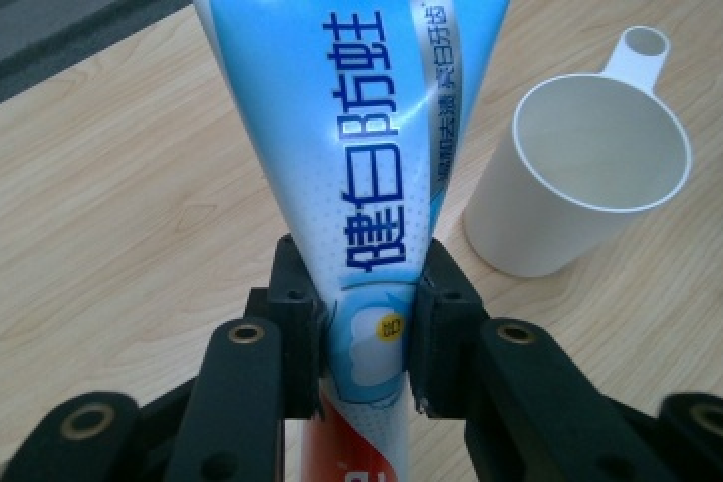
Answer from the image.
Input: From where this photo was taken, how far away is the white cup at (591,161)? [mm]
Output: 240
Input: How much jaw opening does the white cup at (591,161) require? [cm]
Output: 7.5
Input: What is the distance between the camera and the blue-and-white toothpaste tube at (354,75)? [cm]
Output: 7.4
